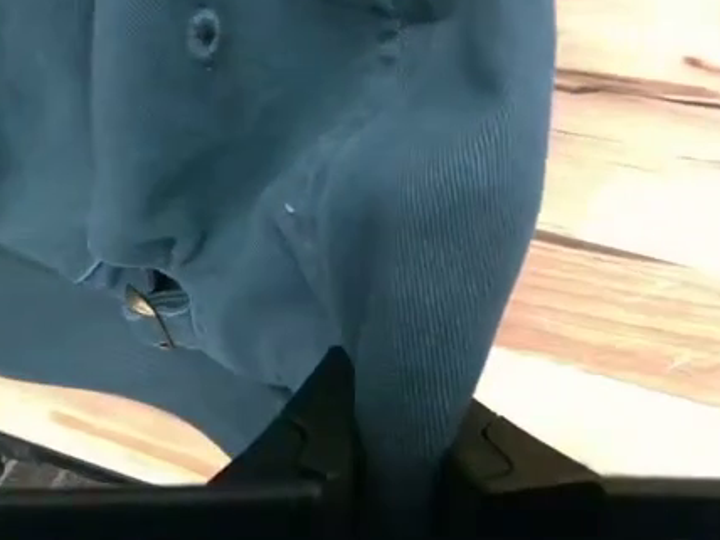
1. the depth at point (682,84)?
Looks like 10.3cm.
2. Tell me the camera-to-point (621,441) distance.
Roughly 17.5cm from the viewpoint.
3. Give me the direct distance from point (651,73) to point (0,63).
13.5cm
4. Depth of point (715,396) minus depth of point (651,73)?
Point (715,396) is 4.9cm farther back.
